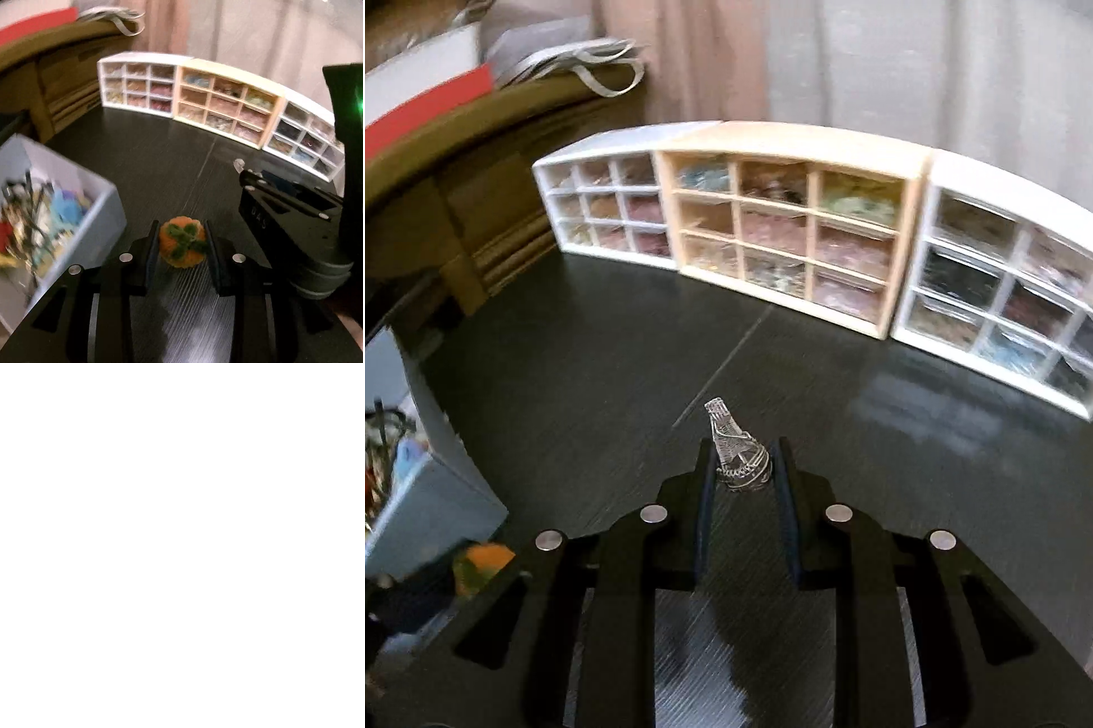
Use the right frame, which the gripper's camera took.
Input: which is nearer, the pompom near [482, 563] or point [976, 348]
Answer in JSON.
Output: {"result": "pompom near [482, 563]"}
Input: What's the range from the camera to point [717, 366], in inches? Answer in JSON.
Output: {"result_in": 8.6}
Input: How far from the camera would you say point [790, 465] is, in inches? Answer in JSON.
Output: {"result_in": 3.9}
Input: Which is nearest the camera out of point [790, 534] and point [504, 256]? Answer in JSON.
Output: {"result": "point [790, 534]"}
Input: Report the depth value at point [771, 530]. I need it in inches. Answer in JSON.
Output: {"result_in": 5.8}
Input: distance camera point [681, 143]
I need it in inches. Answer in JSON.
Output: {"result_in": 8.4}
